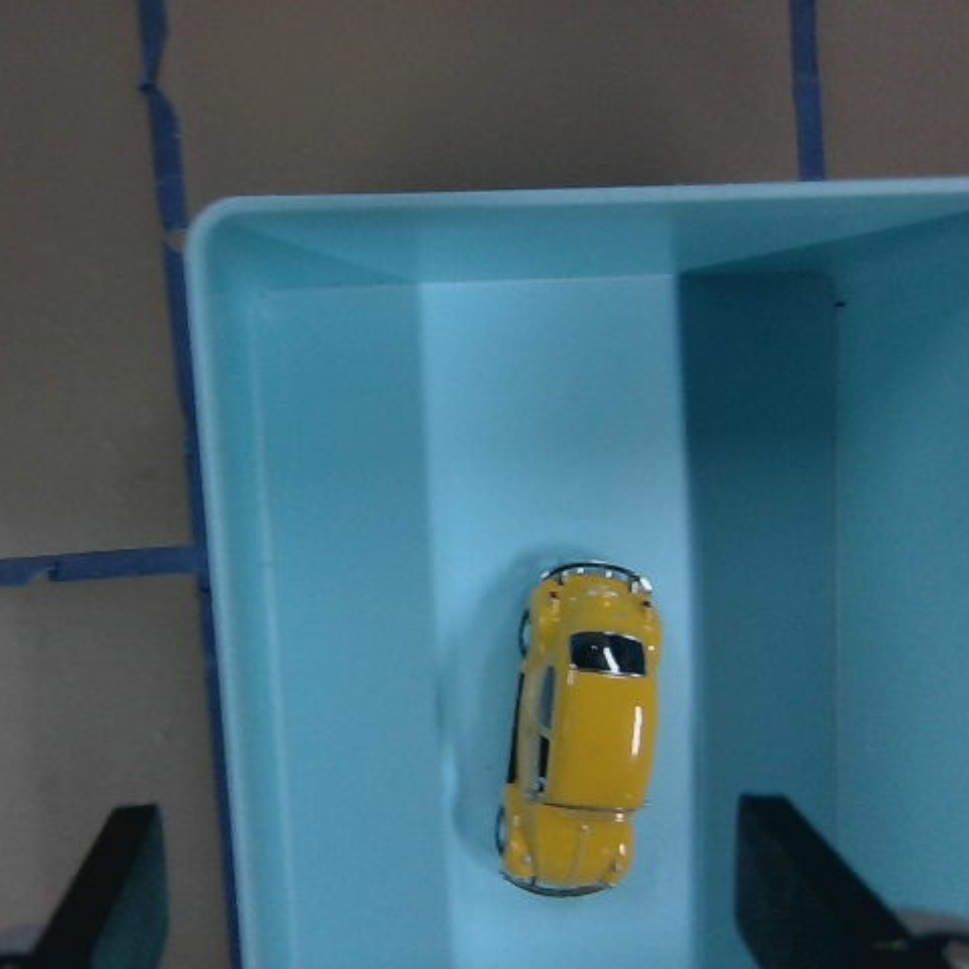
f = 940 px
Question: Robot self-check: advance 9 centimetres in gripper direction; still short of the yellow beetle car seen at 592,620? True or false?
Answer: true

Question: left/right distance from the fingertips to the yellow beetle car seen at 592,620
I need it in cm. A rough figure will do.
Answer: 6 centimetres to the right

